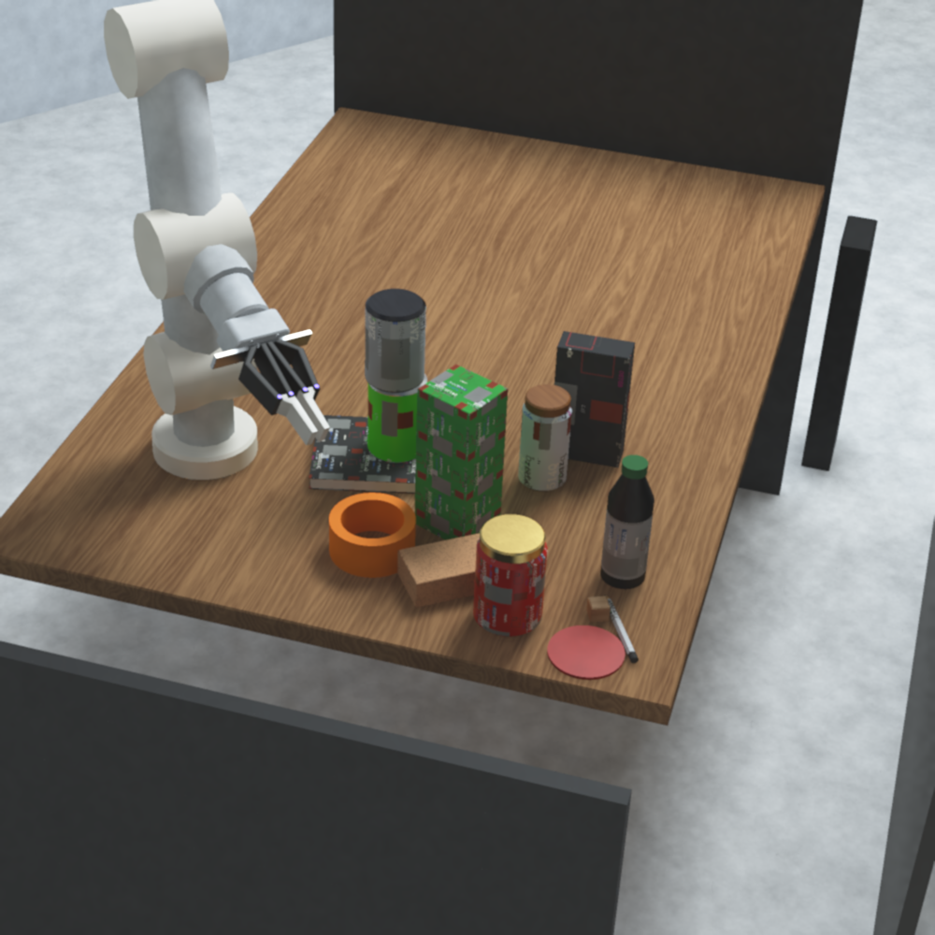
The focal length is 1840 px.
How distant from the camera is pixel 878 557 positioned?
128.66 inches

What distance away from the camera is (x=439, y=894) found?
1.77 meters

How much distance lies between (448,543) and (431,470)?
91 mm

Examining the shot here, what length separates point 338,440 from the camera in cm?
237.2

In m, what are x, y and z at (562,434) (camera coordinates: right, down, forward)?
(0.117, -0.041, 2.277)

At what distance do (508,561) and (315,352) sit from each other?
25.66 inches

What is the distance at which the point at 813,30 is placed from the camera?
113.78 inches

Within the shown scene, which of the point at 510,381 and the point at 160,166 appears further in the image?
the point at 510,381

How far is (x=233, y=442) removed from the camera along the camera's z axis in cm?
233.0

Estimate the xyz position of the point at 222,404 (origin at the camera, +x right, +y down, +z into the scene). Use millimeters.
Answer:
(-305, -79, 2299)

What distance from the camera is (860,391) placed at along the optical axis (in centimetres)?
370.0

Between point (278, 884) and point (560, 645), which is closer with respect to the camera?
point (278, 884)

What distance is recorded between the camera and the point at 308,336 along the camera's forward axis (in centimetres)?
208.1

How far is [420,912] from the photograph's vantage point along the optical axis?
70.59 inches

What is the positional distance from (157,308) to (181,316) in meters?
1.68

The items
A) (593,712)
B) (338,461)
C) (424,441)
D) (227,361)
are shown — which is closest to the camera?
(227,361)

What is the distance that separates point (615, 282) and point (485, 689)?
692 mm
